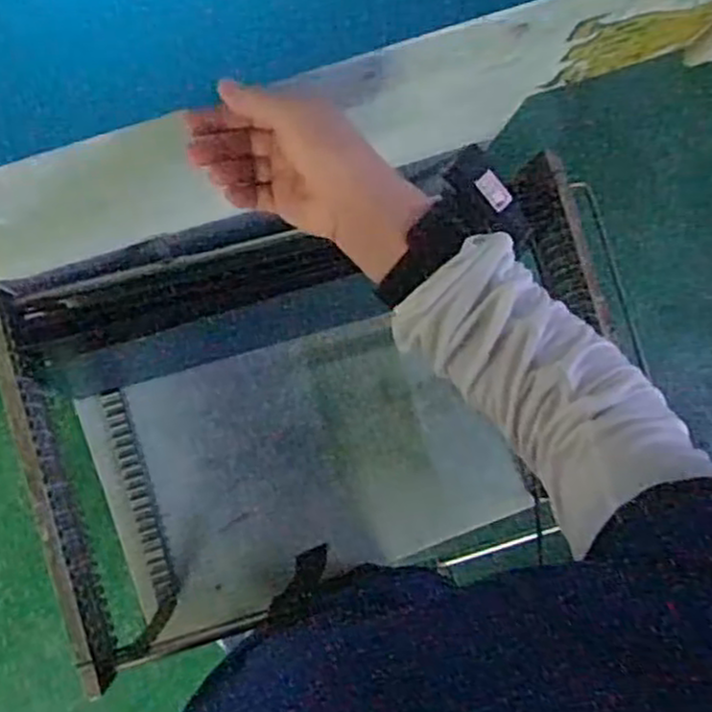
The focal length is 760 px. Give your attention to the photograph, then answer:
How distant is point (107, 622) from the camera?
2.598 feet

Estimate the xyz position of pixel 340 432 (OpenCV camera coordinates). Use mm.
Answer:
(-21, 103, 1015)

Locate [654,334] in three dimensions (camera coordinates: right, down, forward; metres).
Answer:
(0.328, -0.023, 0.837)

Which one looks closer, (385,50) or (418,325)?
(418,325)

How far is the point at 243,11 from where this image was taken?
0.57m

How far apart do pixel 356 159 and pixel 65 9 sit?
0.27 metres

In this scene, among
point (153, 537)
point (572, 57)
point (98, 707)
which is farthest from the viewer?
point (98, 707)

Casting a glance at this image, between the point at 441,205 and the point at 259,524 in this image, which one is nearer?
the point at 441,205

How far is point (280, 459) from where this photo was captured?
3.313 feet

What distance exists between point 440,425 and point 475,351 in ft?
1.71

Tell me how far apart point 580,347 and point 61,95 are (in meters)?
0.42

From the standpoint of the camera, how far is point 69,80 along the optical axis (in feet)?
1.90

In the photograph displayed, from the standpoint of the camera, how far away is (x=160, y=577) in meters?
0.95

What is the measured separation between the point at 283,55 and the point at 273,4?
1.44 inches

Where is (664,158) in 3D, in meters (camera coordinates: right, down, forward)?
(0.328, -0.209, 0.819)

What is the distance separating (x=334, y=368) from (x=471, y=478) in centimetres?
23.2

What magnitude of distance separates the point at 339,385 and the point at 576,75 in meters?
0.47

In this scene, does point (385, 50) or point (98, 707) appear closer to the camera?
point (385, 50)

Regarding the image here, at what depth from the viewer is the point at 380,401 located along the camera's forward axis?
3.325ft

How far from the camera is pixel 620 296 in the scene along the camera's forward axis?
2.874 ft

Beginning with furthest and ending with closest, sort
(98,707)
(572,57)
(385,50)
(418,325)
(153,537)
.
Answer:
1. (98,707)
2. (153,537)
3. (572,57)
4. (385,50)
5. (418,325)

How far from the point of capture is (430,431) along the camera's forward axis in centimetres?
99.9

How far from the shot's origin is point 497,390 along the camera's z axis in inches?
19.05
